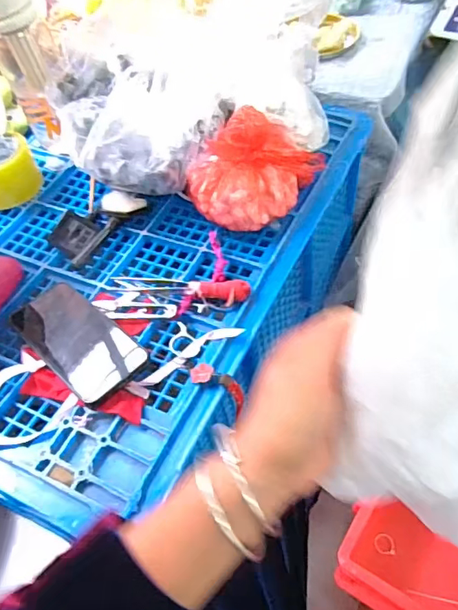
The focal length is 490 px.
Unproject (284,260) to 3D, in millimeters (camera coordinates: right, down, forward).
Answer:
(65, -50, 567)

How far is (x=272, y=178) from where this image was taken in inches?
22.51

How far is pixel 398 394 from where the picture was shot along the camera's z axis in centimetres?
25.9

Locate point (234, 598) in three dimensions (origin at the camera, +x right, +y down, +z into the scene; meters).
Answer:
(0.006, 0.298, 0.479)

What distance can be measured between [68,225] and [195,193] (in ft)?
0.534

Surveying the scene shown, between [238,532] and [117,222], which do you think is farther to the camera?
[117,222]

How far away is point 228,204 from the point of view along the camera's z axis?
559mm

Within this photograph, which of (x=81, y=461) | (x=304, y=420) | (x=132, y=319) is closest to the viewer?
(x=304, y=420)

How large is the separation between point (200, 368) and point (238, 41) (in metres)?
0.412

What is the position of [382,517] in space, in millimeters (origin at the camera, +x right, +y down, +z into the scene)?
(183, 254, 564)

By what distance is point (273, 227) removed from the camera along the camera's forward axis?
0.606 metres

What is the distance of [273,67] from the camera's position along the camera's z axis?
2.065ft

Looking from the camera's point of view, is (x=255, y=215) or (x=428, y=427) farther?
(x=255, y=215)

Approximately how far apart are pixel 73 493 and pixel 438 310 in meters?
0.342

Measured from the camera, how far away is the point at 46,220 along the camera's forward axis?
2.229 feet

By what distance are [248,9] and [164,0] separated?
10.6 centimetres

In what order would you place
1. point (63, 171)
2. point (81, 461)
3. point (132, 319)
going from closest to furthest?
point (81, 461) → point (132, 319) → point (63, 171)

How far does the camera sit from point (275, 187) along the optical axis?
0.573 m

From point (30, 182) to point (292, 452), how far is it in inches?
22.78

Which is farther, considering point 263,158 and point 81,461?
point 263,158

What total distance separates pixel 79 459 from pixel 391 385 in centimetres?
30.7

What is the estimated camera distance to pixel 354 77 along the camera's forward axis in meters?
0.768

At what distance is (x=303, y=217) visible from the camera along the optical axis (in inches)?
23.47
